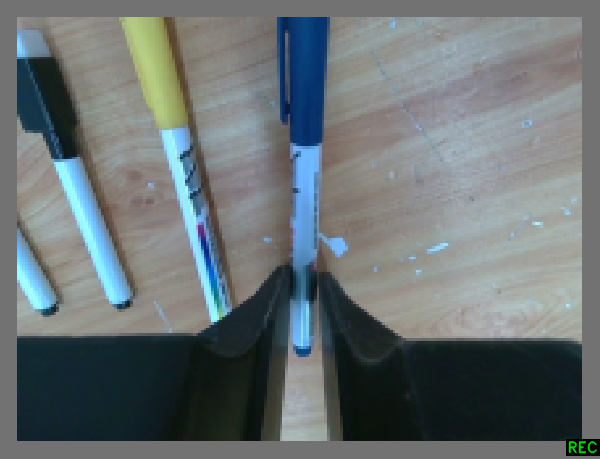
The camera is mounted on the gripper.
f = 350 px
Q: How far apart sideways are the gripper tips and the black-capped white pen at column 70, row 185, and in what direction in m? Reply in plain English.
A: Best guess: 0.088 m to the left.
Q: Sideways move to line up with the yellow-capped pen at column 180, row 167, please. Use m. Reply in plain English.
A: Should be 0.044 m to the left.
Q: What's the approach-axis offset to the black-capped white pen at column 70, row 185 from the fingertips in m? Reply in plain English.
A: Around 0.013 m forward.
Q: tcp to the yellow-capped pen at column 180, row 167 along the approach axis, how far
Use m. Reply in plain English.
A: About 0.014 m.
